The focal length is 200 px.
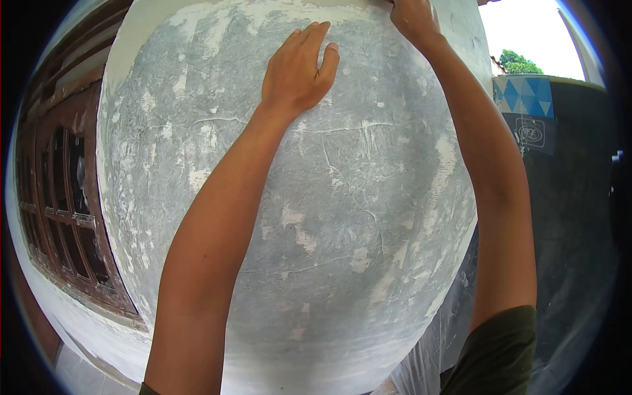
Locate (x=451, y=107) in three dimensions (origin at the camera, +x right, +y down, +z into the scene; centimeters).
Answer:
(17.4, -12.1, 19.4)

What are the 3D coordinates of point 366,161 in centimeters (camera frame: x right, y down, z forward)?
(8.0, -6.5, 30.8)

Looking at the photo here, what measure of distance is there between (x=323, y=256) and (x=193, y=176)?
0.252 metres

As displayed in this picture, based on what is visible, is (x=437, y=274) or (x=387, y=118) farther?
(x=437, y=274)

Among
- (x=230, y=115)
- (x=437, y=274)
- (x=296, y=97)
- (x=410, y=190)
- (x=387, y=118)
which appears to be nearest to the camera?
(x=296, y=97)

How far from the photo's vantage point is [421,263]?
1.340 ft

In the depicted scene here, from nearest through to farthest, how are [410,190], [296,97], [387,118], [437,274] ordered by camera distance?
[296,97], [387,118], [410,190], [437,274]

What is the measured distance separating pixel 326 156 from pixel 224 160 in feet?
0.501

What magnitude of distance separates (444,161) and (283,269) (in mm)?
374

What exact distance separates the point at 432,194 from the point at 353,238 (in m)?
0.186

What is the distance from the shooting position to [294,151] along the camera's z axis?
28.3 cm

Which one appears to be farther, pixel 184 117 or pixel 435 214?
pixel 435 214

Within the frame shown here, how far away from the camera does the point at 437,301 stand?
1.585 ft

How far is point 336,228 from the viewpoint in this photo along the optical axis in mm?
334

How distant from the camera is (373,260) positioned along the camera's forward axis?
1.221ft

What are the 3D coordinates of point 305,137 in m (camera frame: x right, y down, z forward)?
(-0.014, -0.093, 0.279)

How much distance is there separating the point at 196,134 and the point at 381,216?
32.9 centimetres

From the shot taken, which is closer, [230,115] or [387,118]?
[230,115]

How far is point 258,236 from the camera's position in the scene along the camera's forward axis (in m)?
0.310

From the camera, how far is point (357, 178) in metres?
0.314

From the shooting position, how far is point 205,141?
0.249 metres

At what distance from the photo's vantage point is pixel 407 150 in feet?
1.042

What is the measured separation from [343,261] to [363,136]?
221mm
